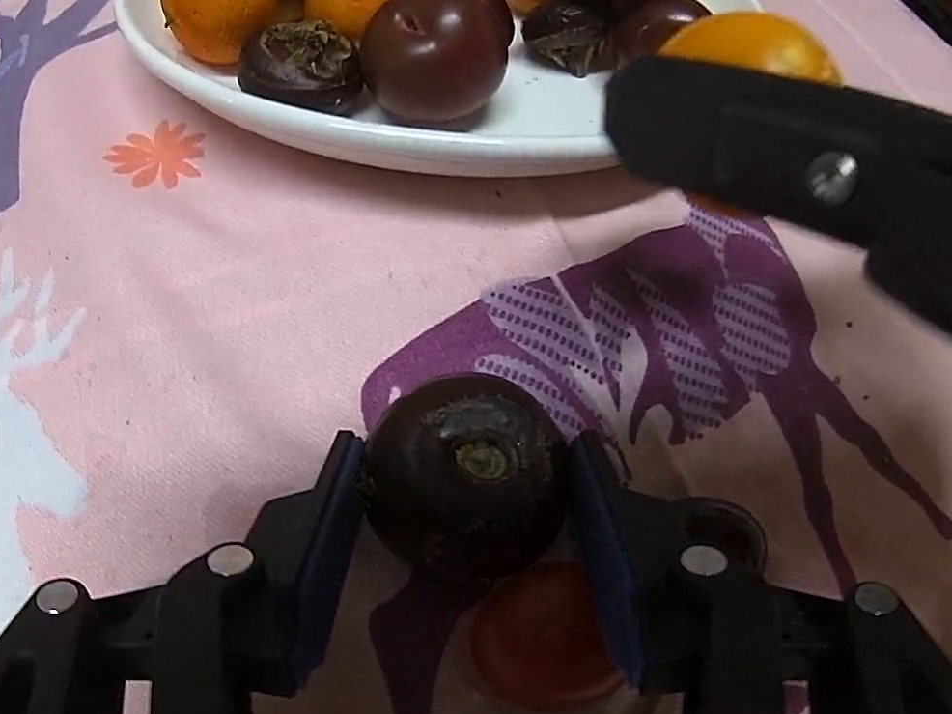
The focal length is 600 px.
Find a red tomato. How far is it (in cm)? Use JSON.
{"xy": [540, 655], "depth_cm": 9.1}
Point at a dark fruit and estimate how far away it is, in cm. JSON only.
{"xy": [464, 459], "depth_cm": 10.8}
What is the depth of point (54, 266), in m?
0.139
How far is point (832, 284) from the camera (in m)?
0.169
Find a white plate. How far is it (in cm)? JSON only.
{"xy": [502, 145], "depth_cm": 13.2}
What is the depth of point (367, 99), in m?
0.173
